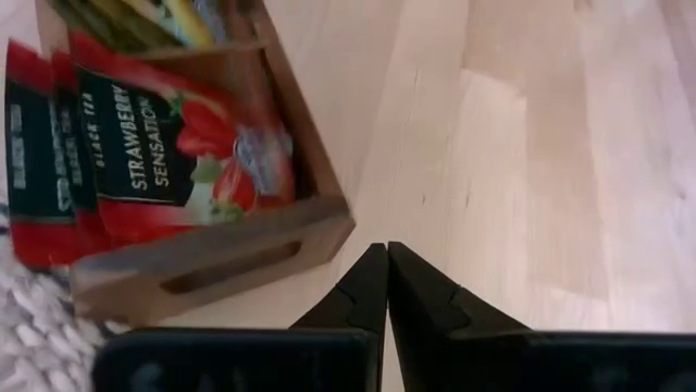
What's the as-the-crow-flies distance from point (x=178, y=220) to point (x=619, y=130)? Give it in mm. Approximately 277 mm
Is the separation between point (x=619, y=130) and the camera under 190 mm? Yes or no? No
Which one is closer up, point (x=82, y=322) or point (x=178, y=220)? Point (x=178, y=220)
